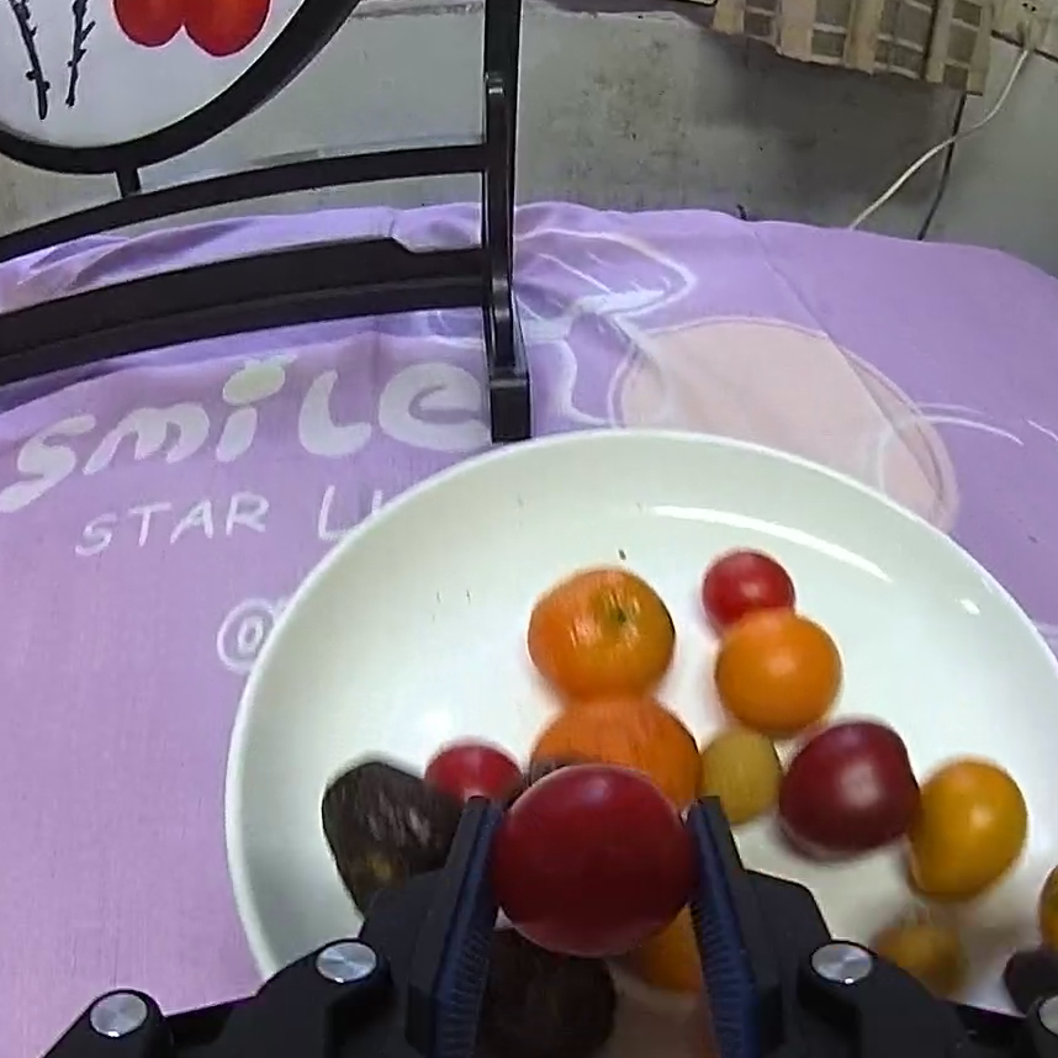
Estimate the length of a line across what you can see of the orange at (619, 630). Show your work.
True size: about 4.3 cm
Endpoints: (528, 639), (673, 625)
Apparent size = sqrt((673 - 528)^2 + (639 - 625)^2) = 146 px
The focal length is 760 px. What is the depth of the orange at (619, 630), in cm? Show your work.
Depth = focal length * true size / apparent size = 760 * 4.3 / 146 = 22.4 cm
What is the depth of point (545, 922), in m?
0.108
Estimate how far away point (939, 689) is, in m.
0.242
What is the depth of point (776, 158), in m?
0.856
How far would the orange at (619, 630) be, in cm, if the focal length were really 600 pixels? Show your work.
Depth = focal length * true size / apparent size = 600 * 4.3 / 146 = 17.7 cm
